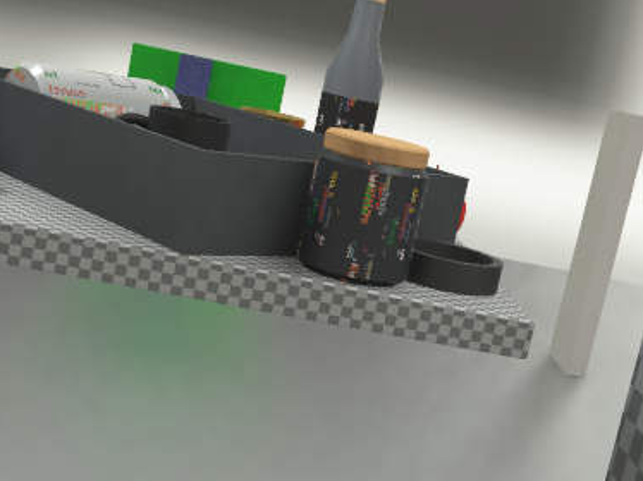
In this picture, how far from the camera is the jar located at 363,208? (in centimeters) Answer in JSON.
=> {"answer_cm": 82.8}
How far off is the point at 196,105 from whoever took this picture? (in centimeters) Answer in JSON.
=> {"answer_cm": 128.4}
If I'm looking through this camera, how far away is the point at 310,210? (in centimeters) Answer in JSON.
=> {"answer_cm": 85.4}
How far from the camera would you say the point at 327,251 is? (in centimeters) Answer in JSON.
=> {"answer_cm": 83.9}
